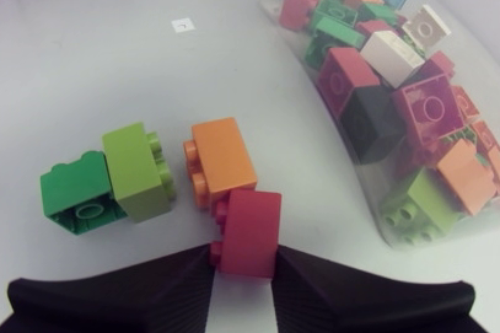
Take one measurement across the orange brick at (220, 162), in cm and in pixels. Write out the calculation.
True size: about 2.6 cm
Edge pixels: (188, 171), (247, 155)
Size in pixels = sqrt((247 - 188)^2 + (171 - 155)^2) = 61 px
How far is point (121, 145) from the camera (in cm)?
10.6
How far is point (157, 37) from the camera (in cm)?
18.2
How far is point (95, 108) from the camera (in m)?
0.149
